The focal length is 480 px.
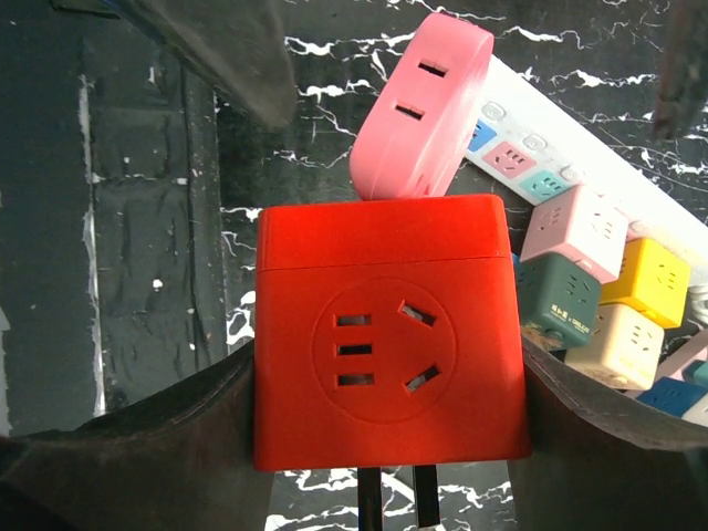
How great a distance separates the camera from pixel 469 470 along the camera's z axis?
421mm

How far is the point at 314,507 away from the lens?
1.273 feet

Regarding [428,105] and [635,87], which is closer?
[428,105]

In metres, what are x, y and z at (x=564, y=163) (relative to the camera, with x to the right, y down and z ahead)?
(0.166, -0.080, 0.363)

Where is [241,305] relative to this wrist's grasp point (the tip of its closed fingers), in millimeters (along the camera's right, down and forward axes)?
(-97, 10, 226)

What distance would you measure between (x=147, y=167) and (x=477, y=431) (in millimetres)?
331

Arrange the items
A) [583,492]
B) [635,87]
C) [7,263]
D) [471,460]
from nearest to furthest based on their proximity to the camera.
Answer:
[583,492] → [471,460] → [7,263] → [635,87]

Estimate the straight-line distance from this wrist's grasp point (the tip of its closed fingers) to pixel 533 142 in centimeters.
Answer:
27.1

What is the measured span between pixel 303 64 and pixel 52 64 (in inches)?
6.70

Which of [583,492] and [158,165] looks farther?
[158,165]

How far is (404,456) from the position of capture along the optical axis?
98 millimetres

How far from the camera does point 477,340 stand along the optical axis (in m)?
0.101

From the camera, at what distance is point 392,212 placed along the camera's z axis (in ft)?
0.361

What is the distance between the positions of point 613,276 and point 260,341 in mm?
340

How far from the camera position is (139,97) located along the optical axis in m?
0.358

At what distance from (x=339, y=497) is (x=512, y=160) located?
31.1 centimetres

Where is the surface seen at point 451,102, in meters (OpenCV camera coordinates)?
(0.024, -0.039, 0.113)

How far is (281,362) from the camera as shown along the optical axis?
0.347 feet

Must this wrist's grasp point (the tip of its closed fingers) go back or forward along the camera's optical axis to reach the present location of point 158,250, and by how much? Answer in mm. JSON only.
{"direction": "forward", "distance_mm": 214}

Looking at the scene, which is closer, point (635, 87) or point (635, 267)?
point (635, 267)

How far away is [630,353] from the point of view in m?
0.373

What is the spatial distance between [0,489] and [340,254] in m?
0.073

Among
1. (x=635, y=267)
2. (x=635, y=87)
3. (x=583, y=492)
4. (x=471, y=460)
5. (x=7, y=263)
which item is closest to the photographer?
(x=583, y=492)

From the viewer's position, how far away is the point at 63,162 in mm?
345

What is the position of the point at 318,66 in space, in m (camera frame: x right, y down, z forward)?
(-0.028, -0.158, 0.386)

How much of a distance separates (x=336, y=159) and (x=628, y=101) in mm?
310

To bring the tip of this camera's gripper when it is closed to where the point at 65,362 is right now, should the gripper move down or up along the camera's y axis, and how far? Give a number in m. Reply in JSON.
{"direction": "down", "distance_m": 0.046}
